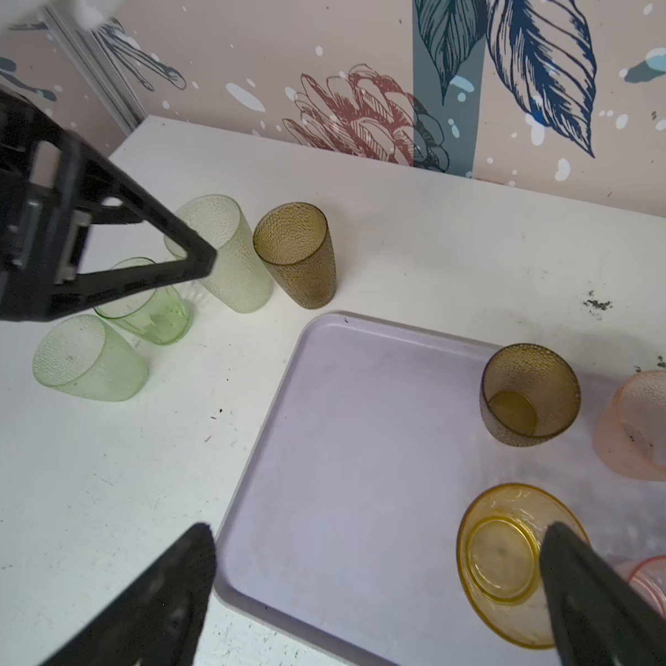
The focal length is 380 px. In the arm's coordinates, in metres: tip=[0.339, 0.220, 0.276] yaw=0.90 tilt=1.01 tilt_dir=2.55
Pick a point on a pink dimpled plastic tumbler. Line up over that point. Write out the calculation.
Pink dimpled plastic tumbler: at (663, 438)
Spot straight below the gripper: (416, 557)
Gap right in the image: about 0.217 m
Gap up in the image: about 0.079 m
Image right, in the arm's axes = (cos(yaw), sin(yaw)) = (cos(0.90), sin(0.90)) = (0.622, 0.783)
Image up, in the arm's axes = (-sin(yaw), cos(yaw)) = (-0.783, 0.622)
Move = gap right * image right + gap up * image up = 0.217 * (0.622, 0.783) + 0.079 * (-0.783, 0.622) = (0.073, 0.219) m
Target = tip + move = (0.339, 0.220) + (0.073, 0.219) = (0.412, 0.439) m
Distance to move = sqrt(0.073^2 + 0.219^2) = 0.231 m
Already lined up (within 0.02 m)? 0.231 >= 0.02, so no
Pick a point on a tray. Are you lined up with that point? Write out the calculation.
Tray: at (374, 459)
Spot straight below the gripper: (416, 557)
Gap right in the image: about -0.035 m
Gap up in the image: about 0.076 m
Image right, in the arm's axes = (cos(yaw), sin(yaw)) = (cos(0.90), sin(0.90)) = (0.622, 0.783)
Image up, in the arm's axes = (-sin(yaw), cos(yaw)) = (-0.783, 0.622)
Move = gap right * image right + gap up * image up = -0.035 * (0.622, 0.783) + 0.076 * (-0.783, 0.622) = (-0.081, 0.020) m
Target = tip + move = (0.339, 0.220) + (-0.081, 0.020) = (0.258, 0.240) m
Distance to move = sqrt((-0.081)^2 + 0.020^2) = 0.083 m
Lined up (within 0.02 m)? 0.083 >= 0.02, so no
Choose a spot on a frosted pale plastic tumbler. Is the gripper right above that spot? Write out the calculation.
Frosted pale plastic tumbler: at (82, 354)
Spot straight below the gripper: (416, 557)
Gap right in the image: about -0.346 m
Gap up in the image: about 0.181 m
Image right, in the arm's axes = (cos(yaw), sin(yaw)) = (cos(0.90), sin(0.90)) = (0.622, 0.783)
Image up, in the arm's axes = (-sin(yaw), cos(yaw)) = (-0.783, 0.622)
Move = gap right * image right + gap up * image up = -0.346 * (0.622, 0.783) + 0.181 * (-0.783, 0.622) = (-0.357, -0.158) m
Target = tip + move = (0.339, 0.220) + (-0.357, -0.158) = (-0.018, 0.062) m
Distance to move = sqrt((-0.357)^2 + (-0.158)^2) = 0.390 m
Lined up (within 0.02 m)? 0.390 >= 0.02, so no
